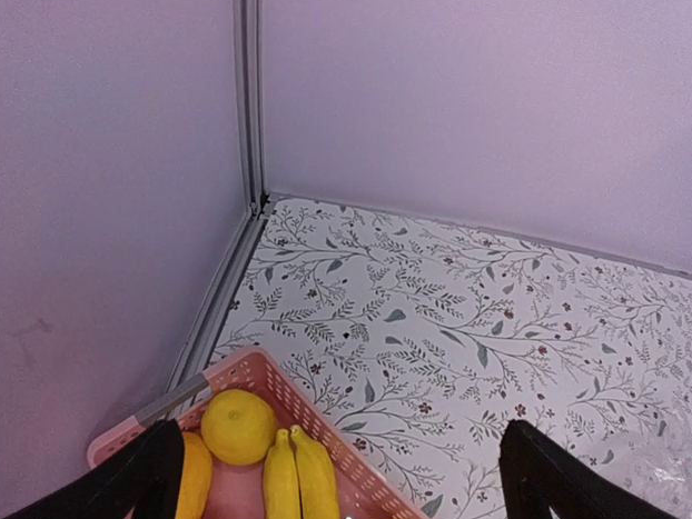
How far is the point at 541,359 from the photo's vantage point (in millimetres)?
472

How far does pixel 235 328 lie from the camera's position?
0.47 m

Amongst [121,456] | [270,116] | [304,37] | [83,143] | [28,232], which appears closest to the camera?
[121,456]

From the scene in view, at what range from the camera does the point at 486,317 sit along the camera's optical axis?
516mm

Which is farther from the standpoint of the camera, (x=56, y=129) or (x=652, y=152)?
(x=652, y=152)

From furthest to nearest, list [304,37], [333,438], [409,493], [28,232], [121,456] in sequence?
1. [304,37]
2. [409,493]
3. [333,438]
4. [28,232]
5. [121,456]

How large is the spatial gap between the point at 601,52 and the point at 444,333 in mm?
468

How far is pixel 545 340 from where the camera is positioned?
49.3 cm

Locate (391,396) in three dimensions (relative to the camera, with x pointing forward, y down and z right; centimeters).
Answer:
(42.6, 16.1, 5.3)

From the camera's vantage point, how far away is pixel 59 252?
22.8 cm

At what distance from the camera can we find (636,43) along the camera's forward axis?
1.229 feet

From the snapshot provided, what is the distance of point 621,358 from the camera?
0.48 m

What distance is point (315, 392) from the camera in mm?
422

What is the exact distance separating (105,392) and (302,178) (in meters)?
0.47

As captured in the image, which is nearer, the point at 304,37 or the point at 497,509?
the point at 497,509

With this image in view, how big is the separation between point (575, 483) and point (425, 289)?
487 mm

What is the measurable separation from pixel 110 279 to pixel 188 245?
0.16 m

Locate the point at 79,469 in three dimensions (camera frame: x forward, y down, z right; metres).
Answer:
(0.257, 0.199, -0.248)

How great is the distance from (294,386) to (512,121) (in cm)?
47.8

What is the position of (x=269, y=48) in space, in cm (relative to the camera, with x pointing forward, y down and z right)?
(48.5, -30.6, -11.0)

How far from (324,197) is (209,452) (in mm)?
465

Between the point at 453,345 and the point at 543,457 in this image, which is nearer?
the point at 543,457

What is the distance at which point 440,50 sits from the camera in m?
0.46
